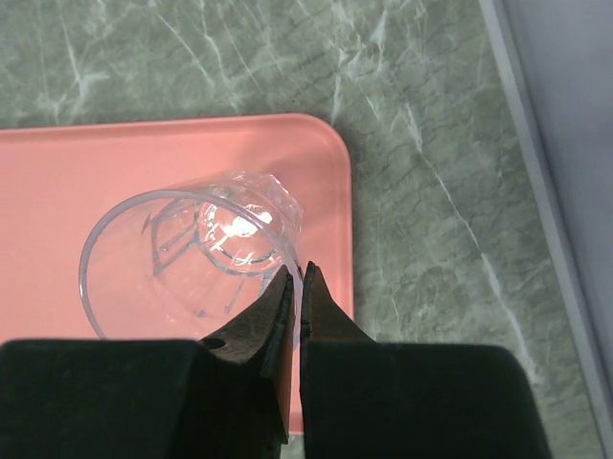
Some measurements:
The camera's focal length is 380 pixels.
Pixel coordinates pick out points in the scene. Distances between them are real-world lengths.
The estimated distance from point (74, 138) to point (489, 154) is 0.27 metres.
Measured point to point, point (347, 156) and point (178, 125) are 0.11 metres apart.
Point (489, 154) appears at a camera distance of 0.24 metres.
In the real scene, point (277, 418) and point (241, 163) are separated by 0.20 metres, point to point.
Seen from the camera, point (347, 156) lies further off than point (277, 418) by about 0.17 metres.
Measured from the camera, point (514, 149) is 0.24 metres away.
The depth of point (178, 125) is 0.24 metres.
